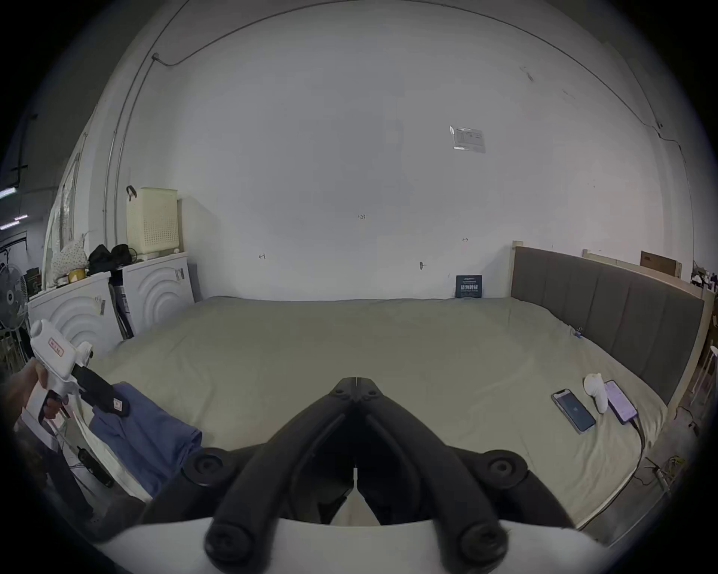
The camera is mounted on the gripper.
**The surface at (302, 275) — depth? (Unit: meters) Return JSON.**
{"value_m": 1.259}

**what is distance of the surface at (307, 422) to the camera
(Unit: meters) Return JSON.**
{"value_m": 0.068}

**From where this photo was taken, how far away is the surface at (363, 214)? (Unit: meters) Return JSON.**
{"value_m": 1.149}

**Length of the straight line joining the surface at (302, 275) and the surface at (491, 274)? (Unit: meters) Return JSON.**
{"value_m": 1.177}

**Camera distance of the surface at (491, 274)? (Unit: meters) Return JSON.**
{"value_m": 1.166}

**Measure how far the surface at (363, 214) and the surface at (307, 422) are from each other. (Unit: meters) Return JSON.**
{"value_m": 1.175}

